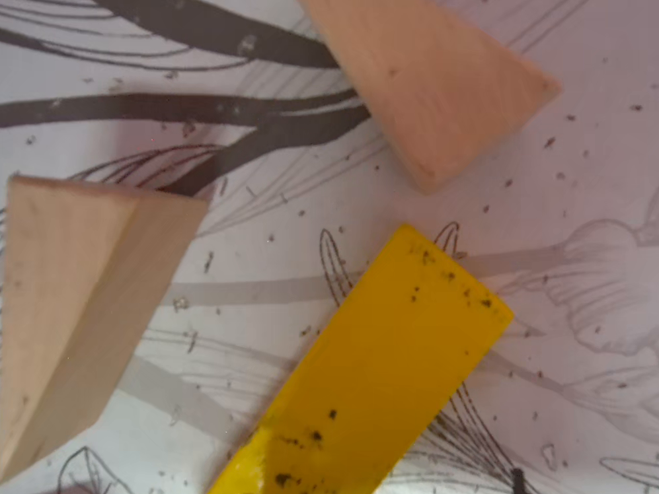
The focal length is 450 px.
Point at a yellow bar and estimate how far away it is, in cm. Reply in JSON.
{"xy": [409, 335], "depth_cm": 9.5}
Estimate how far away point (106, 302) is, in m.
0.09
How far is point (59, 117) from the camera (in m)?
0.11
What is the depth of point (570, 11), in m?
0.10
